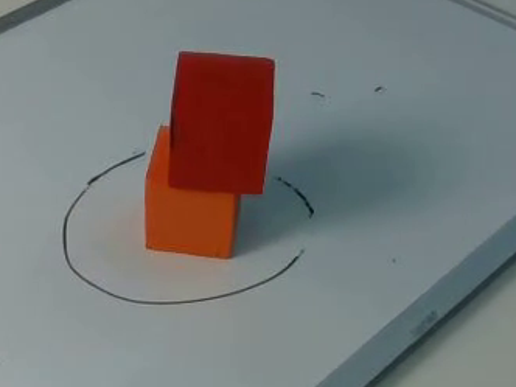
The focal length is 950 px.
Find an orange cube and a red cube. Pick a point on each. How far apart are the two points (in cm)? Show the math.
Orange cube: pixel (188, 216), depth ≈ 51.2 cm
Red cube: pixel (221, 118), depth ≈ 46.7 cm
Gap across the image ≈ 4.5 cm
Depth gap = 51.2 − 46.7 = 4.5 cm
Straight-line distance = √(gap across the image² + depth gap²) = √(4.5² + 4.5²) = 6.4 cm
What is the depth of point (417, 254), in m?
0.539
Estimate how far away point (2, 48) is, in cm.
67.4
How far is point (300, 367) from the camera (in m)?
0.485
